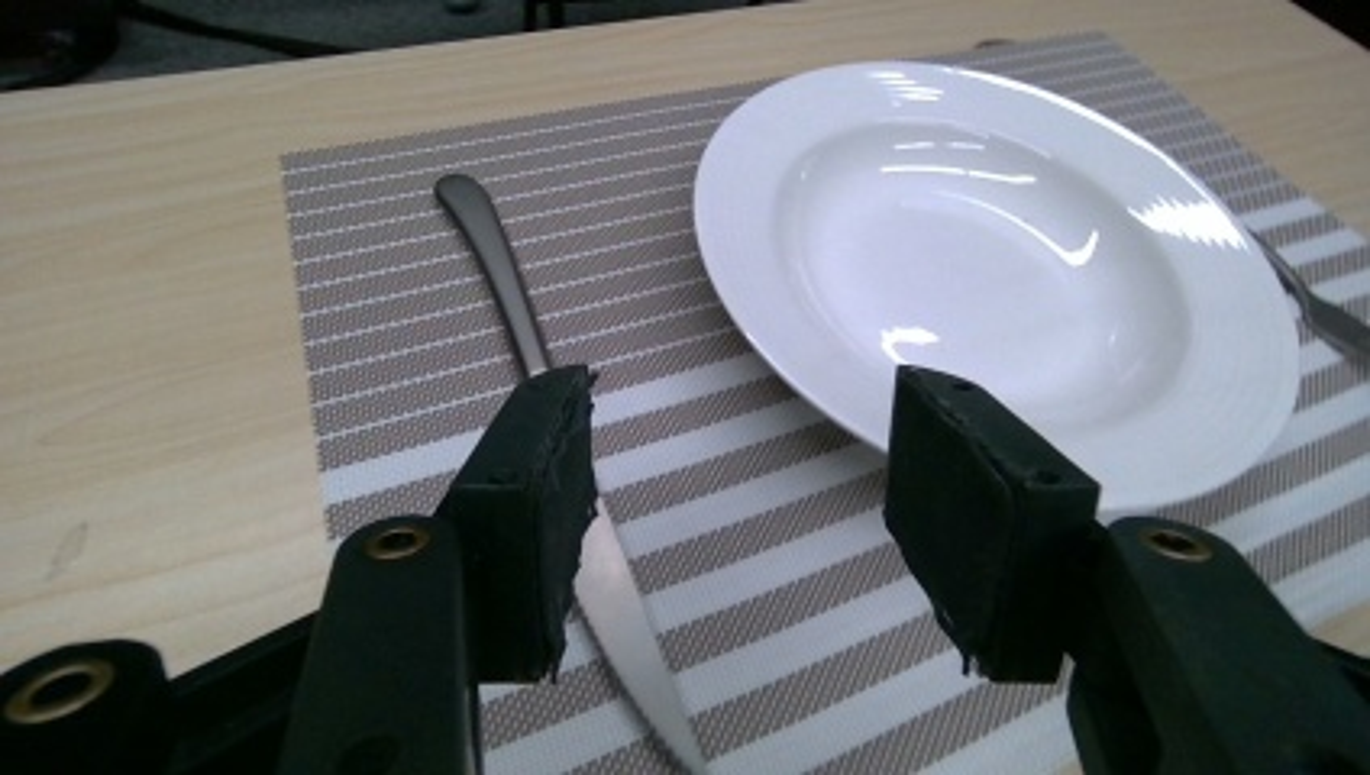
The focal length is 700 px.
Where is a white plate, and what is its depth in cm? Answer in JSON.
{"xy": [948, 227], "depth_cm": 28.6}
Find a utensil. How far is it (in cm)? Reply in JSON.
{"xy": [605, 589], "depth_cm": 19.5}
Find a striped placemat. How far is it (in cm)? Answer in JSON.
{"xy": [825, 686], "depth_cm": 18.8}
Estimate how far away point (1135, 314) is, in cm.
25.8
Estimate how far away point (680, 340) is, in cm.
24.8
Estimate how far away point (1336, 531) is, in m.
0.233
